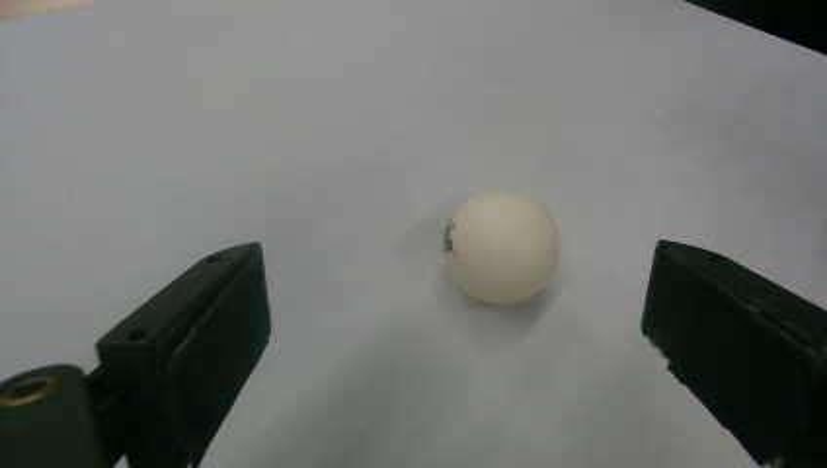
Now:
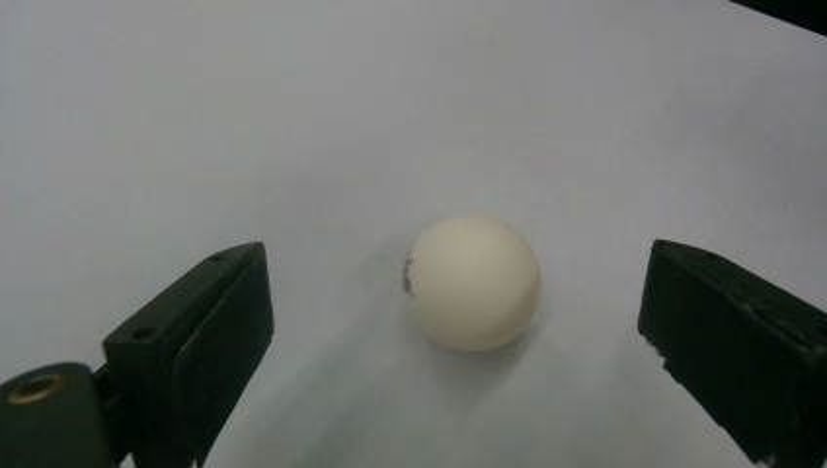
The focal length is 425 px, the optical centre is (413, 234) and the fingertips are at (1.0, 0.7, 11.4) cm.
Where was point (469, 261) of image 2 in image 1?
[502, 225]
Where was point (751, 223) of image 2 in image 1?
[748, 216]
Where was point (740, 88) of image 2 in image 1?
[739, 99]
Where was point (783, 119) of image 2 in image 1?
[779, 128]
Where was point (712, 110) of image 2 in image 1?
[713, 117]
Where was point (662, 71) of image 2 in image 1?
[666, 81]
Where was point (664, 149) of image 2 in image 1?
[668, 150]
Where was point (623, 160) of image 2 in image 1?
[631, 158]
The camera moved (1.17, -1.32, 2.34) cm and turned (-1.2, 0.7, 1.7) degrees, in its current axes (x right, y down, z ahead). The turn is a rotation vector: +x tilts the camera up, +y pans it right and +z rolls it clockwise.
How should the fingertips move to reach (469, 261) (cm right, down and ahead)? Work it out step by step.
In image 1: (502, 225)
Lens distortion: small
Without the rotation = (502, 225) rotated by (1.2, -0.7, -1.7) degrees = (496, 214)
Disparity in y = 214 - 261 = -47 px
Pixels from centre = 214 - 234 = -20 px
Depth = (focal length × move down - pixels from centre × move ahead) / disparity = (425 × (-1.32) - (-20) × 2.34) / (-47) = (-561 - (-46.8)) / (-47) = -514.2 / (-47) = 10.9 cm
Right of the camera = (x - centre x) × depth / focal length = (469 - 413) × 10.9 / 425 = 1.4 cm
Down from the camera = (y - centre y) × depth / focal length = (261 - 234) × 10.9 / 425 = 0.7 cm
From the fingertips = (right, down, depth) - fingertips = (1.4, 0.7, 10.9) - (1.0, 0.7, 11.4) = (0.4, 0.0, -0.5) cm
Would closing now pinch that exact spot? yes
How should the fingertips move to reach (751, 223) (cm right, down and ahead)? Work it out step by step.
In image 1: (748, 216)
Lens distortion: small
Without the rotation = (748, 216) rotated by (1.2, -0.7, -1.7) degrees = (739, 198)
Disparity in y = 198 - 223 = -25 px
Pixels from centre = 198 - 234 = -36 px
Depth = (focal length × move down - pixels from centre × move ahead) / disparity = (425 × (-1.32) - (-36) × 2.34) / (-25) = (-561 - (-84.24)) / (-25) = -476.76 / (-25) = 19.1 cm
Right of the camera ≈ 15.4 cm
Down from the camera ≈ -0.5 cm
From the fingertips = (right, down, depth) - fingertips = (15.4, -0.5, 19.1) - (1.0, 0.7, 11.4) = (14.4, -1.2, 7.7) cm
Would closing now pinch that exact spot? no
